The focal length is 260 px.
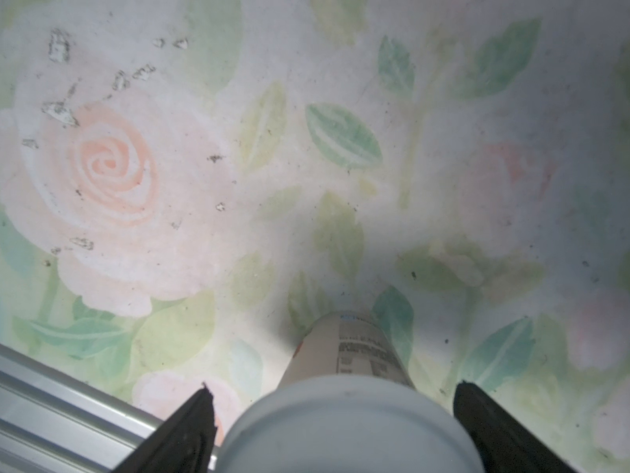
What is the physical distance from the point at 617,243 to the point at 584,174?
0.110 feet

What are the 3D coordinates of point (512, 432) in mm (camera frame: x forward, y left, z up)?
(65, -51, -47)

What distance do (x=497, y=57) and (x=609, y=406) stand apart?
6.50 inches

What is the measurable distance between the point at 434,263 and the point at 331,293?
0.05 meters

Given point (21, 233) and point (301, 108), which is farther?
point (21, 233)

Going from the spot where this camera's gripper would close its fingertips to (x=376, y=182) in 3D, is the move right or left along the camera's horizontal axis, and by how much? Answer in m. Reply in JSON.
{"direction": "right", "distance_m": 0.021}

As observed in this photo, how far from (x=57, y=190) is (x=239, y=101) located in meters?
0.10

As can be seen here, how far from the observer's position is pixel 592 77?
0.328ft

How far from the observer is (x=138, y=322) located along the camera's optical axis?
0.456 ft

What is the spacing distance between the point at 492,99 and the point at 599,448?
0.568 ft

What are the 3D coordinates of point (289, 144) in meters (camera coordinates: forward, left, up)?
(0.116, 0.010, 0.036)

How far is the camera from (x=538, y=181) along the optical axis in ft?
0.36

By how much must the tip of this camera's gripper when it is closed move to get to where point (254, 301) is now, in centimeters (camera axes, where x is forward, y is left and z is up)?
(3.7, 3.5, 2.4)

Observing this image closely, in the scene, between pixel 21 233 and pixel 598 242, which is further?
pixel 21 233

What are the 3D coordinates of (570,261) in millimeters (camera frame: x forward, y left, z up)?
(113, -115, -10)

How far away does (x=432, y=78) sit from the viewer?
0.348 feet

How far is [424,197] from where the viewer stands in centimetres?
11.4

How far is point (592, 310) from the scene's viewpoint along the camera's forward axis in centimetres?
11.5

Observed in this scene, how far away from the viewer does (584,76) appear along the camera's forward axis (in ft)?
0.33

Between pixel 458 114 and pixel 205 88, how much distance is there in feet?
0.35

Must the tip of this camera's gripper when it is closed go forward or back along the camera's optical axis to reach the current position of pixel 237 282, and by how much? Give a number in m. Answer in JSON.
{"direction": "forward", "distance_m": 0.036}

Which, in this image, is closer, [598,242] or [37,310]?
[598,242]

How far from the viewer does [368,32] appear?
0.347ft

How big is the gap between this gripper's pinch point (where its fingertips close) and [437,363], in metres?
0.07

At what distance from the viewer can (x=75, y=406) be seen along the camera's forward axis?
6.02 inches
